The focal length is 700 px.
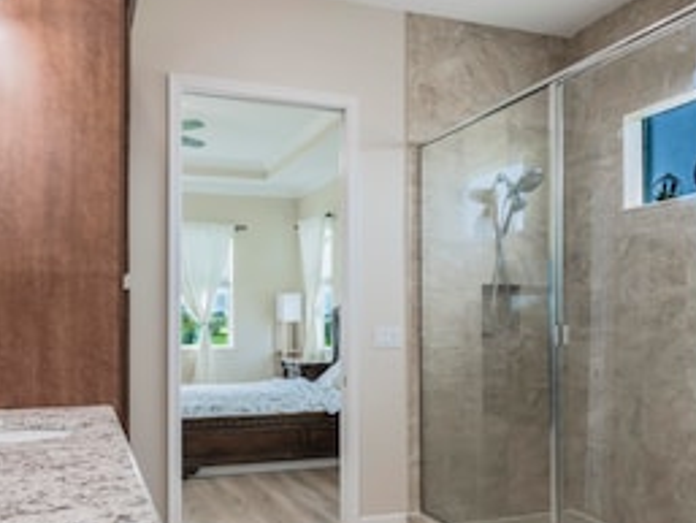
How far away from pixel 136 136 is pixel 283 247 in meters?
5.27

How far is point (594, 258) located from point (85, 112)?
2.31 m

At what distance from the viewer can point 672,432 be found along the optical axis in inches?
121

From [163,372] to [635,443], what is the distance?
223 centimetres

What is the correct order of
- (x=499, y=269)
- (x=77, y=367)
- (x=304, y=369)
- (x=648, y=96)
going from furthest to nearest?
(x=304, y=369), (x=499, y=269), (x=648, y=96), (x=77, y=367)

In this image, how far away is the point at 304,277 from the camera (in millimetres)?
8318

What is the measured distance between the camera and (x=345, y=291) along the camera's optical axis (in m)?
3.60

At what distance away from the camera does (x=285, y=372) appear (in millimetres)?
7830

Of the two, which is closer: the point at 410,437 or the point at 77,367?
the point at 77,367

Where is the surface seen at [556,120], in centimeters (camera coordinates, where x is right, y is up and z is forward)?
(90, 60, 314)

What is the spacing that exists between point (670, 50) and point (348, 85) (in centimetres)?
157

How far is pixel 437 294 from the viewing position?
369cm

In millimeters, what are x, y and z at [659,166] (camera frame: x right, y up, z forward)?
(1403, 411, 3253)

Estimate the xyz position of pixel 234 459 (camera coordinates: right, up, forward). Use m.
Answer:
(-0.85, -1.48, 5.02)

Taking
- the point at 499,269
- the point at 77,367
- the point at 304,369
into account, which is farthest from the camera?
the point at 304,369

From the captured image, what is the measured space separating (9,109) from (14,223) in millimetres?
386

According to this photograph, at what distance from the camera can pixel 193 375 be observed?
800 centimetres

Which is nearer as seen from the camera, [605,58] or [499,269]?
[605,58]

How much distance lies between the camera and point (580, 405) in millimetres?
3364

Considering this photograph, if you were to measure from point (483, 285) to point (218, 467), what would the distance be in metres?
2.60

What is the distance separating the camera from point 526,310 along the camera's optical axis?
11.1ft

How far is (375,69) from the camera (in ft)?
12.2
